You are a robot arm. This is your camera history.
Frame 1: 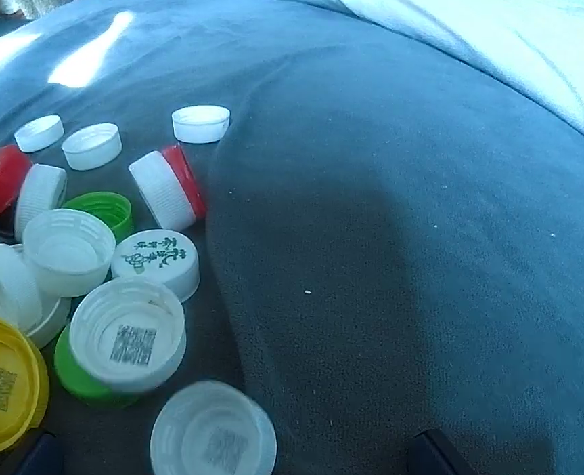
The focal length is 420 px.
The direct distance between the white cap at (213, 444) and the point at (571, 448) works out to 10.6 cm.
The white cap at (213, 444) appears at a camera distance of 8.2 cm.
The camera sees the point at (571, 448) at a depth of 9.3 cm.
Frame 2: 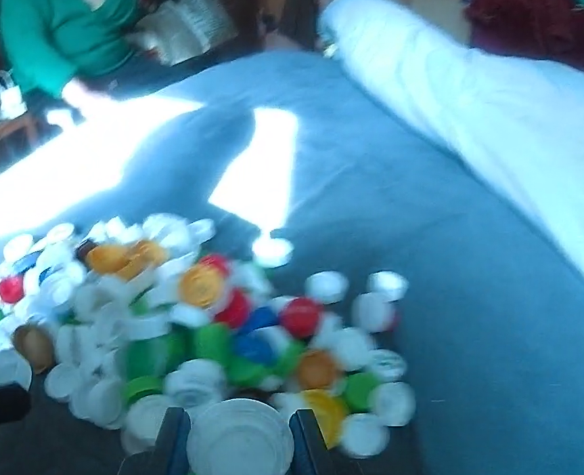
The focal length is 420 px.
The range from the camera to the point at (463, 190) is 56.8 cm.
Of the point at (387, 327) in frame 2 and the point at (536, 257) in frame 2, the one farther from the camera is the point at (536, 257) in frame 2.
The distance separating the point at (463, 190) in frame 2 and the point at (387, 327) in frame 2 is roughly 32.9 cm.
